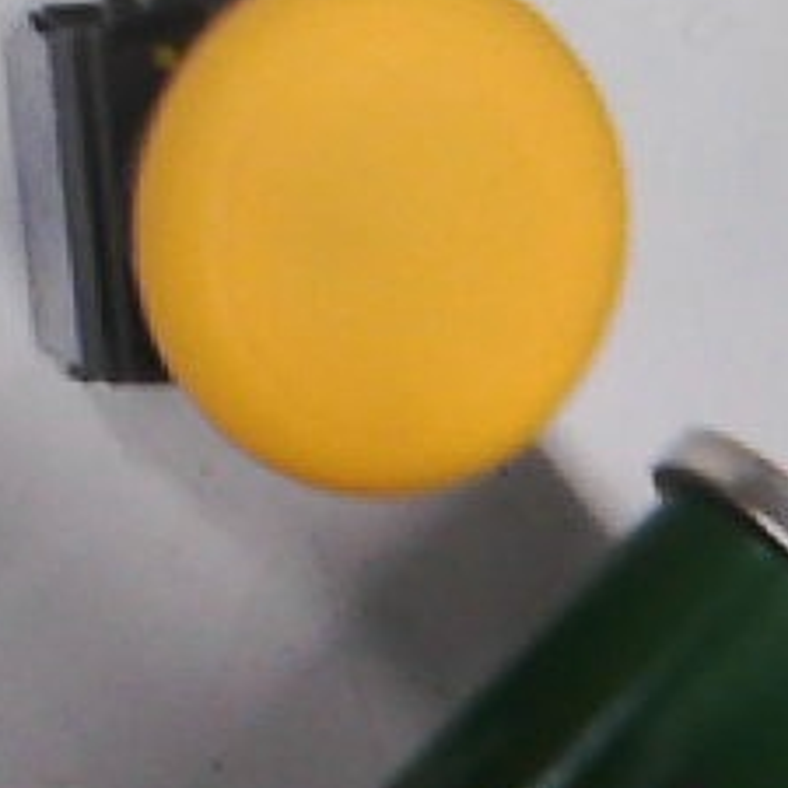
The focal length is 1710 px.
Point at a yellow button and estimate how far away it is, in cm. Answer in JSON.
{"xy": [383, 194], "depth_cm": 12.5}
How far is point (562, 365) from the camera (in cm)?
13.3
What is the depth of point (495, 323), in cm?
13.0
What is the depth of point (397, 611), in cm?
21.7
